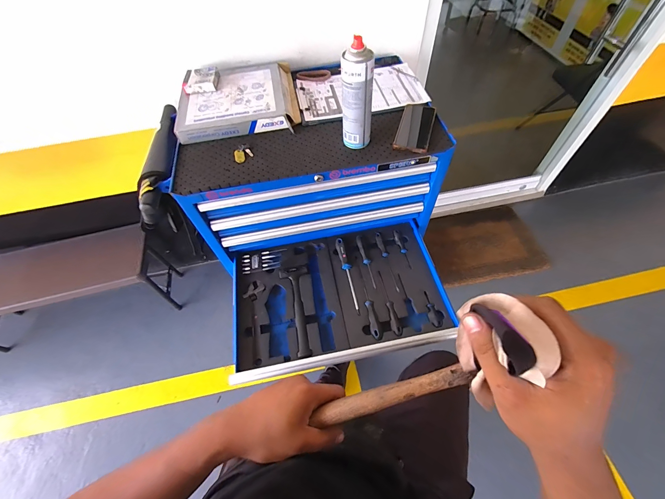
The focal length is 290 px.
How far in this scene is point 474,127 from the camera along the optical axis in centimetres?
228.5

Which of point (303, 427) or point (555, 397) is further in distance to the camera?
point (303, 427)

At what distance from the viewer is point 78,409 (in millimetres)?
1300

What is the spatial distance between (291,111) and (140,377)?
4.990ft

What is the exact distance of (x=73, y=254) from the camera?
1.31 m

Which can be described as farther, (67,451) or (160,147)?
(67,451)

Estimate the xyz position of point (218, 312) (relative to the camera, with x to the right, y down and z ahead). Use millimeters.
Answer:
(-648, 358, 1655)

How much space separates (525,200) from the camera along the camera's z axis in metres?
1.85

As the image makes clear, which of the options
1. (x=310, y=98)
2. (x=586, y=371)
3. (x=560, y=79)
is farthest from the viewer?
(x=560, y=79)

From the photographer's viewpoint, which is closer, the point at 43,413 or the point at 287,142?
the point at 287,142

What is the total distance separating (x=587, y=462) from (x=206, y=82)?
0.98 meters

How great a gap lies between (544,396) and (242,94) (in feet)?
2.88

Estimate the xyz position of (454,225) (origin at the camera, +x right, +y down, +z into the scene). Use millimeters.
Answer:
(738, -148, 1763)

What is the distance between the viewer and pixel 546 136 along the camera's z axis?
186.9 centimetres

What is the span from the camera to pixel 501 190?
5.689ft

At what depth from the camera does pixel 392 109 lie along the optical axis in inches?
30.33

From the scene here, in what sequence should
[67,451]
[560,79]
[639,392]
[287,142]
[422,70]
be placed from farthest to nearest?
[560,79]
[639,392]
[67,451]
[422,70]
[287,142]

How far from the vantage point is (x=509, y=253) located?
5.810ft

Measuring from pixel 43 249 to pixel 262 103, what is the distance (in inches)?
50.12

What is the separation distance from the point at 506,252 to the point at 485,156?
0.66m

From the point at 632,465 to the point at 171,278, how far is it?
8.389 feet

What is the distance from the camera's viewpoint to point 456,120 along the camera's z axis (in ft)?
7.80

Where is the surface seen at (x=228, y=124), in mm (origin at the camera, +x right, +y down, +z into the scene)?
(-264, -318, 736)
